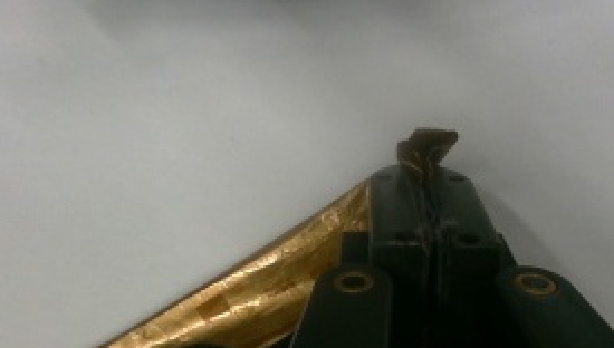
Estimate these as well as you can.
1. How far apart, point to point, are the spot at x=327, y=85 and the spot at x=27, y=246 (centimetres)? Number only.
8.2
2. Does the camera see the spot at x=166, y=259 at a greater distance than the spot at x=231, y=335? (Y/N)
Y
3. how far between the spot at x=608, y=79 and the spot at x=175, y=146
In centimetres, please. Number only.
11.0
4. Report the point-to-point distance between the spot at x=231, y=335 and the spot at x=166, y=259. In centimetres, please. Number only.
3.3
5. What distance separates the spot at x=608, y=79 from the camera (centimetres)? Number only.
11.5
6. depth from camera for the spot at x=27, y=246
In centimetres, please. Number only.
12.4
